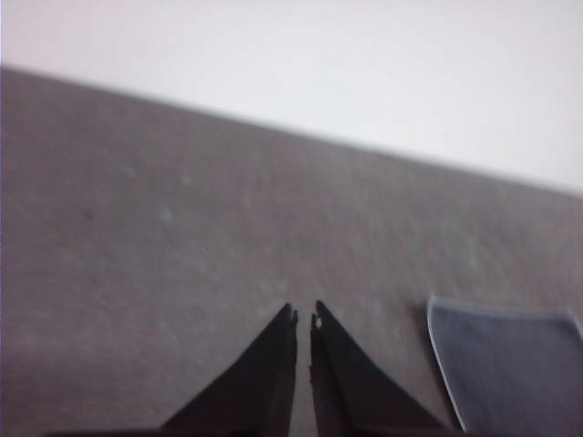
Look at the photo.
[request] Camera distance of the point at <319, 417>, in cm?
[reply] 11 cm
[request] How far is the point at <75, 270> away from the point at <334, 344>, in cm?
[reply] 35 cm
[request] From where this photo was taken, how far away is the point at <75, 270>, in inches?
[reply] 15 in
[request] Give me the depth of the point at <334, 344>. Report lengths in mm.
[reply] 98 mm
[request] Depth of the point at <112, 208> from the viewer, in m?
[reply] 0.45 m
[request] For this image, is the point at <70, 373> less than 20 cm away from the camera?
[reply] no
